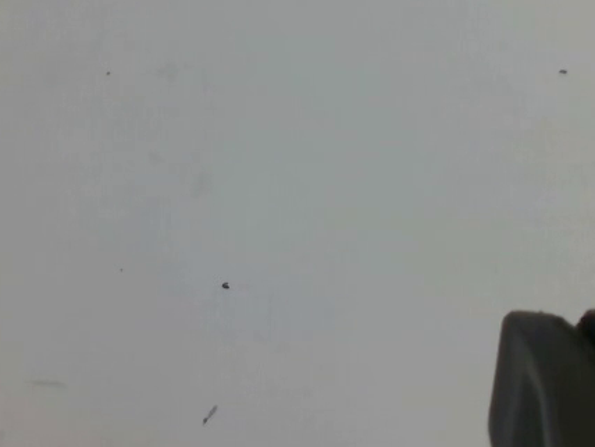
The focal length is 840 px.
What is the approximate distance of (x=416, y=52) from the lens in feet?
1.336

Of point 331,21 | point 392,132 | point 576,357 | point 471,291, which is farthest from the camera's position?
point 331,21

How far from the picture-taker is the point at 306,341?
0.302 metres

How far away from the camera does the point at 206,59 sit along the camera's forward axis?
432mm

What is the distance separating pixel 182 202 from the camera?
360mm

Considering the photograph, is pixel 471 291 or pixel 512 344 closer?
pixel 512 344

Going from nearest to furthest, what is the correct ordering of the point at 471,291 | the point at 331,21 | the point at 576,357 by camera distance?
the point at 576,357 < the point at 471,291 < the point at 331,21

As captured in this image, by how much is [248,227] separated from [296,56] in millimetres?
116

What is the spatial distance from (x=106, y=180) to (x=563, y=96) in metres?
0.203

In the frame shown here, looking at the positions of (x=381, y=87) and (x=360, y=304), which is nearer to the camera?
(x=360, y=304)

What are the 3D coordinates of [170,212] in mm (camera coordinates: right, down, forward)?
(-54, -5, 358)

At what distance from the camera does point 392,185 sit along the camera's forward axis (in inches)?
13.67

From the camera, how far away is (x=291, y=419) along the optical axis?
284mm

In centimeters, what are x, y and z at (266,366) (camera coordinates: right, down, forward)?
(-1.1, 5.0, 29.8)

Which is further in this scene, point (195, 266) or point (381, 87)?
point (381, 87)

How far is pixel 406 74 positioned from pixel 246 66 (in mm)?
81

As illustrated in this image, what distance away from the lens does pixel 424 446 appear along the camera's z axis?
0.893ft

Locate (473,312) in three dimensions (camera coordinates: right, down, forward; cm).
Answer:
(6.1, 3.1, 30.1)

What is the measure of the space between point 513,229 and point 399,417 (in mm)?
88

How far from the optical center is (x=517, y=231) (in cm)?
32.2

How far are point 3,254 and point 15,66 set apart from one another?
0.474ft

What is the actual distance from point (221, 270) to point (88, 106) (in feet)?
0.461

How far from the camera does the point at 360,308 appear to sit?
12.14 inches
